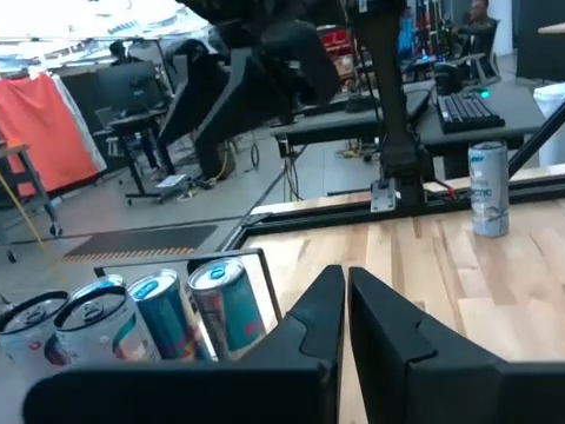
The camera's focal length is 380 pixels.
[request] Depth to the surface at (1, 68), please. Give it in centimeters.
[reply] 459.3 cm
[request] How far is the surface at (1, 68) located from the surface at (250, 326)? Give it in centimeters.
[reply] 557.5 cm
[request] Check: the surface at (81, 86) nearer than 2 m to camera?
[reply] no
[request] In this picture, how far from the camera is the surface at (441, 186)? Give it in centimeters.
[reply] 80.2 cm
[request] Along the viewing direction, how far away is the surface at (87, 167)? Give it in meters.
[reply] 5.018 m
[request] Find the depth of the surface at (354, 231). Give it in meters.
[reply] 0.765 m
